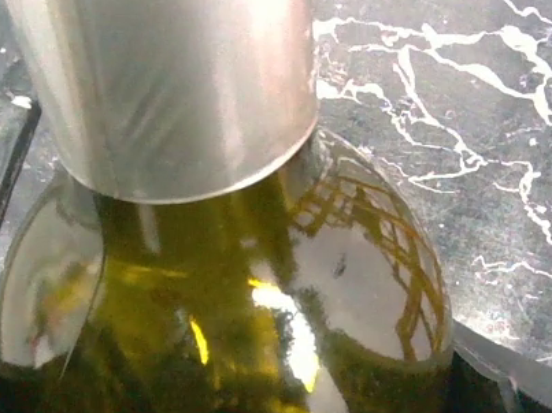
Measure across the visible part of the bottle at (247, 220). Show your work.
Actual size ≈ 5.8 cm
Opposite edges: (20, 232), (409, 212)
Size in pixels = √((409 − 20)² + (232 − 212)²) = 390 px
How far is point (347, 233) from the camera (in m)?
0.078
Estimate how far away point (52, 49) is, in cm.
5.1
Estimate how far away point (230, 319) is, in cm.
6.9
